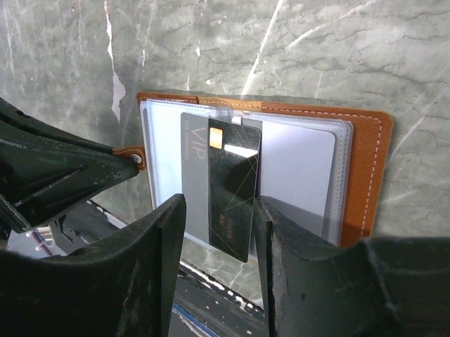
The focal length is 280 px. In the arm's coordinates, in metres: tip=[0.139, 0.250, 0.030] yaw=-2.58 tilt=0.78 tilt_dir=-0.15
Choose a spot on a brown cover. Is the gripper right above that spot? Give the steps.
Brown cover: pixel (373, 126)
Going straight down, the gripper lands at: (235, 190)
Gap right in the image: about 0.062 m
Gap up in the image: about 0.046 m
Image right, in the arm's axes = (cos(yaw), sin(yaw)) = (cos(-2.58), sin(-2.58)) = (-0.846, -0.533)
Image up, in the arm's axes = (-sin(yaw), cos(yaw)) = (0.533, -0.846)
Move = gap right * image right + gap up * image up = 0.062 * (-0.846, -0.533) + 0.046 * (0.533, -0.846) = (-0.028, -0.072) m
Goal = tip + move = (0.139, 0.250) + (-0.028, -0.072) = (0.111, 0.178) m
Length of the move = sqrt((-0.028)^2 + (-0.072)^2) = 0.077 m
Lined up (within 0.02 m)? 0.077 >= 0.02, so no
